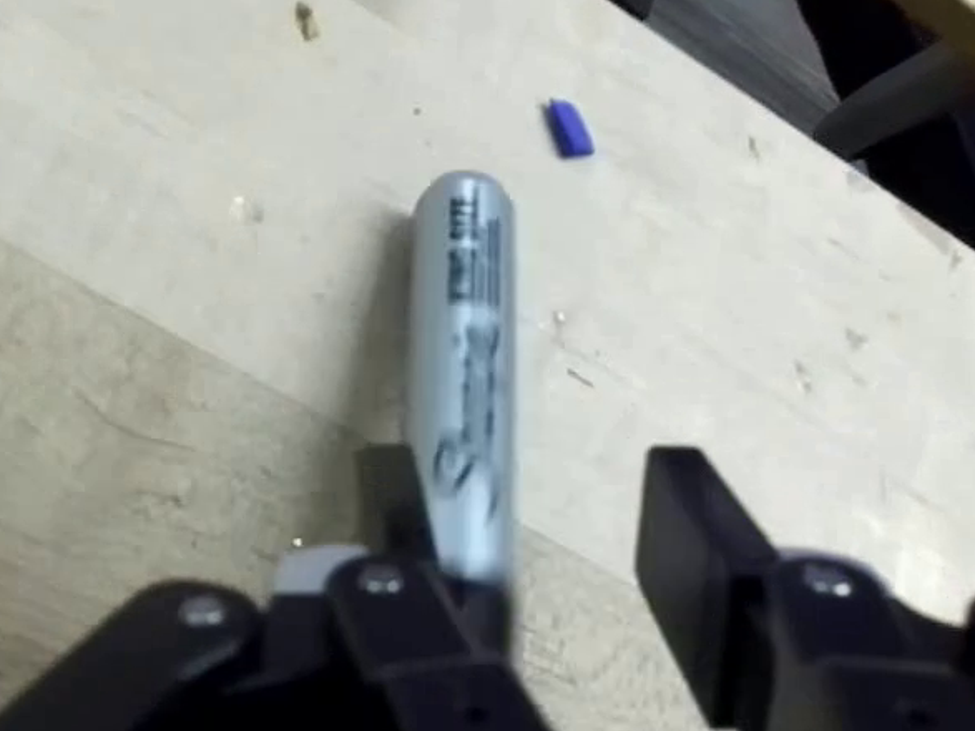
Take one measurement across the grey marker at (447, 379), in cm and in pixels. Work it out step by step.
True size: about 1.9 cm
Endpoints: (409, 379), (514, 379)
Apparent size = 514 - 409 = 105 px
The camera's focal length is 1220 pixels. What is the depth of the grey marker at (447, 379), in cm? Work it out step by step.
Distance from the camera = focal length * true size / apparent size = 1220 * 1.9 / 105 = 22.1 cm
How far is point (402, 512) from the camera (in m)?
0.14
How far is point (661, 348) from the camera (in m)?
0.27
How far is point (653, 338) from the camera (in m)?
0.27
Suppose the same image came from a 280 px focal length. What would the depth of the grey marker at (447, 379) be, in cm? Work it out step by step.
Distance from the camera = focal length * true size / apparent size = 280 * 1.9 / 105 = 5.1 cm
